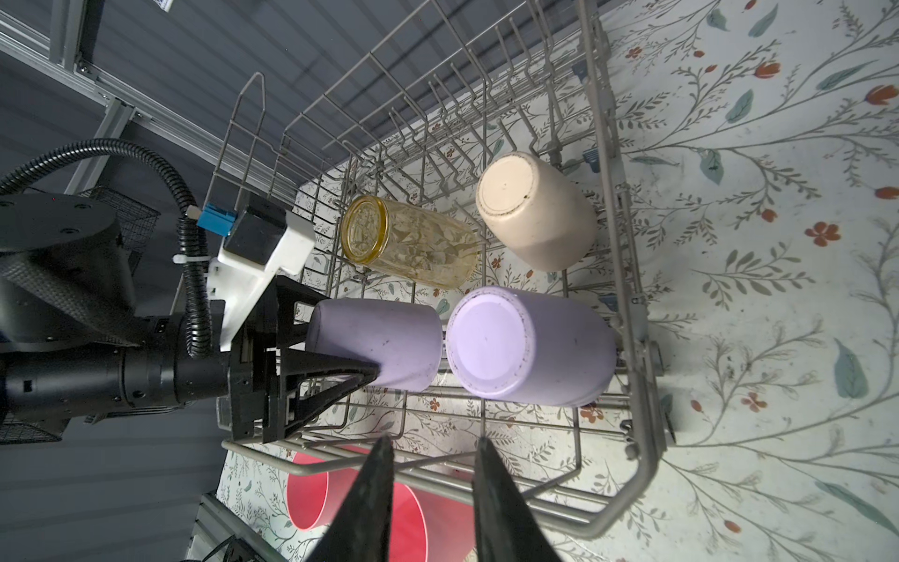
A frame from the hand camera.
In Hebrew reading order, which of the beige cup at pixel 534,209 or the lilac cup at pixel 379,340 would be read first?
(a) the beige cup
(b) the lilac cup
a
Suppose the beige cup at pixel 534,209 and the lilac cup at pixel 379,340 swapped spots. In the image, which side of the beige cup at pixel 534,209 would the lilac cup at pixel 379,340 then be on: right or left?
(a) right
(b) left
a
